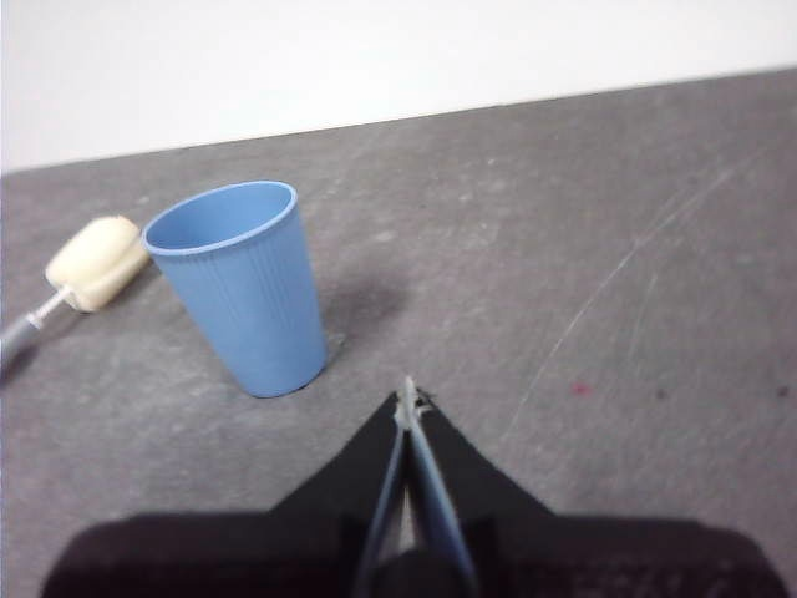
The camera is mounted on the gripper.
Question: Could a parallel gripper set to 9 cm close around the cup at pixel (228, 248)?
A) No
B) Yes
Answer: B

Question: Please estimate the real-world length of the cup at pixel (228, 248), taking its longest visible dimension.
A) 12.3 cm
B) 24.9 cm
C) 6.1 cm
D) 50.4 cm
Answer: A

